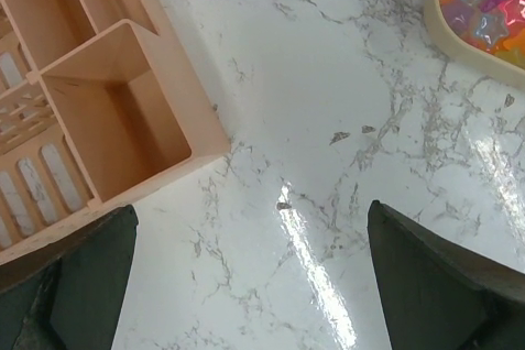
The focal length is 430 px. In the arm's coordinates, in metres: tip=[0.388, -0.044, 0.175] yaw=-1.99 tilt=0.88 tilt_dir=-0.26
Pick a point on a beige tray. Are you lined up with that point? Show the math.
Beige tray: at (438, 30)
Where the gripper would land if lowered straight down: (297, 183)
Offset right in the picture ≈ 0.089 m
Offset up in the picture ≈ 0.095 m
Picture right, in the arm's axes = (cos(yaw), sin(yaw)) = (cos(-1.99), sin(-1.99)) = (-0.407, -0.913)
Picture up, in the arm's axes = (-sin(yaw), cos(yaw)) = (0.913, -0.407)
Move = offset right × picture right + offset up × picture up = 0.089 × (-0.407, -0.913) + 0.095 × (0.913, -0.407) = (0.051, -0.120) m
New position = tip + move = (0.388, -0.044) + (0.051, -0.120) = (0.439, -0.164) m
Distance to move = √(0.051² + (-0.120)²) = 0.130 m
Lined up (within 0.02 m)? 0.130 ≥ 0.02, so no
